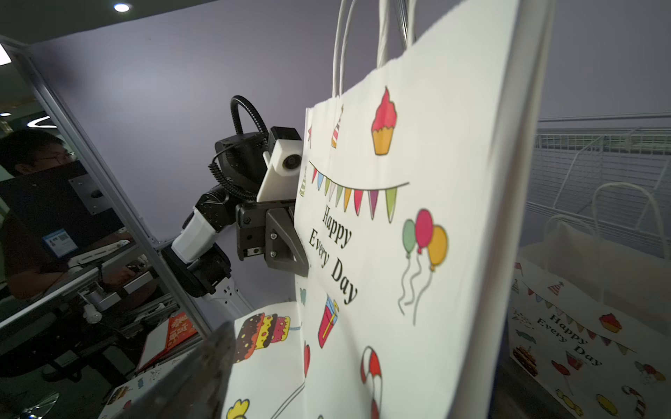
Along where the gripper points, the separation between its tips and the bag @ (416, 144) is 0.7 in.
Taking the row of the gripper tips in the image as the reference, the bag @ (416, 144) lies above it.
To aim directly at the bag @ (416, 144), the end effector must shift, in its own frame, up.
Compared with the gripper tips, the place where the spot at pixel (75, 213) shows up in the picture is higher.
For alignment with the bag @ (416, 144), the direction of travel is right.
